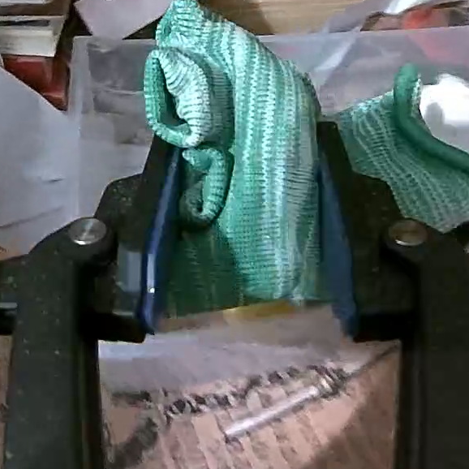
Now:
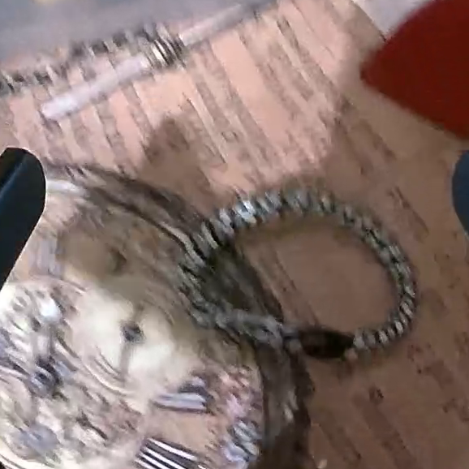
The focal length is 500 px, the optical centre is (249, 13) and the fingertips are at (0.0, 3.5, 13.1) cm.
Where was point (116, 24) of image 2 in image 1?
[292, 362]
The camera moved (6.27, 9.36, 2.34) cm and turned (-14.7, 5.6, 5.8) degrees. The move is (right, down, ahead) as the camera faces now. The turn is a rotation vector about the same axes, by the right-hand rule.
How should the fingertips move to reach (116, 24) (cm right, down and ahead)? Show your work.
Match in image 1: (292, 362)
Lens distortion: too large to triangulate
Depth ≈ 18.6 cm
Right of the camera ≈ -5.1 cm
Down from the camera ≈ 0.4 cm
Offset = (right, down, depth) − fingertips = (-5.1, 0.4, 18.6) − (0.0, 3.5, 13.1) = (-5.1, -3.1, 5.5) cm
Between the fingers? no
